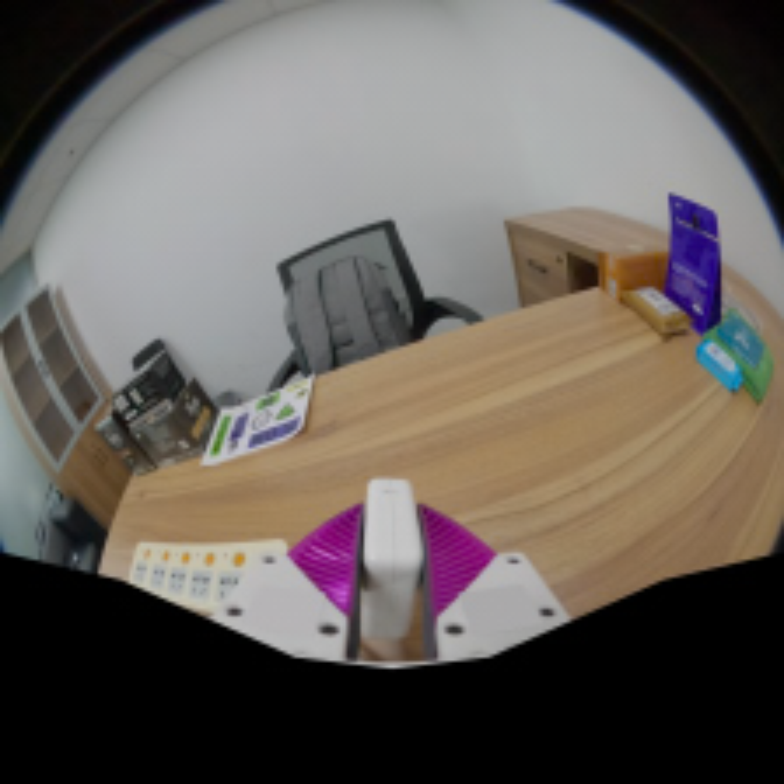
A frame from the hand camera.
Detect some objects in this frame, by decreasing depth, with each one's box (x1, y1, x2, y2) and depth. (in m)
1. black office chair: [270, 220, 483, 392], 0.883 m
2. gray backpack: [284, 256, 410, 374], 0.800 m
3. wooden cabinet: [504, 206, 665, 308], 0.738 m
4. white printed booklet: [203, 378, 315, 466], 0.432 m
5. black box: [130, 378, 217, 469], 0.384 m
6. black box: [112, 350, 186, 424], 0.351 m
7. cream card with orange dots: [130, 539, 287, 616], 0.202 m

